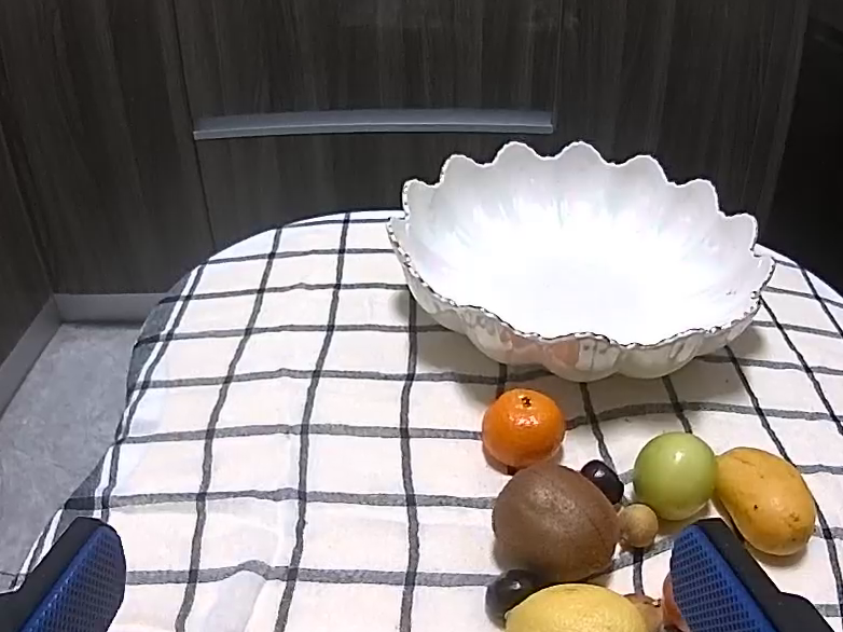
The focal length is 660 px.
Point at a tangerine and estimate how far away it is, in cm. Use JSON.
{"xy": [521, 428], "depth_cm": 36.4}
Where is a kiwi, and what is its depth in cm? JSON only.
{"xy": [553, 520], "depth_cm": 29.6}
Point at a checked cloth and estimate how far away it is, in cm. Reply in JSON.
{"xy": [298, 464], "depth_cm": 38.6}
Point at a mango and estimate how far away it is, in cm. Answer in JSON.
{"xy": [764, 499], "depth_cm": 30.8}
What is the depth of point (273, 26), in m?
0.929
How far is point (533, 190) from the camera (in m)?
0.579
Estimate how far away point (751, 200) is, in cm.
105.2
